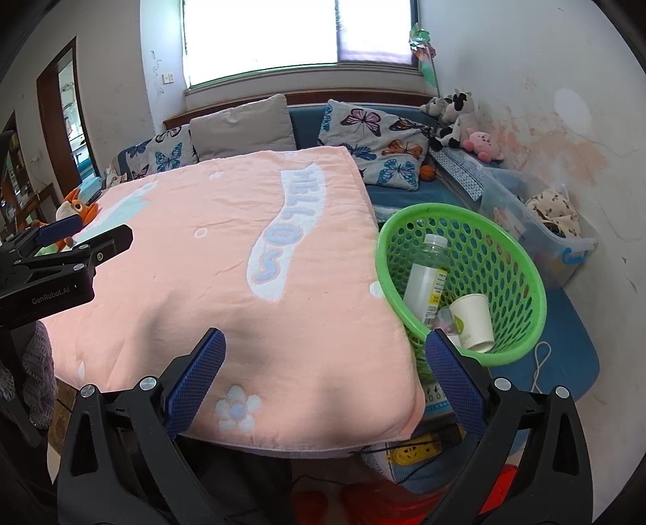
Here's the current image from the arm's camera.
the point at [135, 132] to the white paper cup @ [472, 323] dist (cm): 219
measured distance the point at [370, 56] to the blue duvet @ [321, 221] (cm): no blue duvet visible
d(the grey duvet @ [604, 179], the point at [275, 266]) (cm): grey duvet not found
